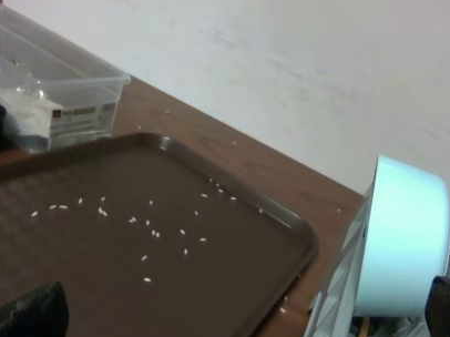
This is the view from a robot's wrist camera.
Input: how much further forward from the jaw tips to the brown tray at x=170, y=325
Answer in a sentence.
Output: It's 137 millimetres.
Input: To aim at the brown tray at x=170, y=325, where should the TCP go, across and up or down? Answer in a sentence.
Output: Correction is 59 millimetres to the left and 152 millimetres down.
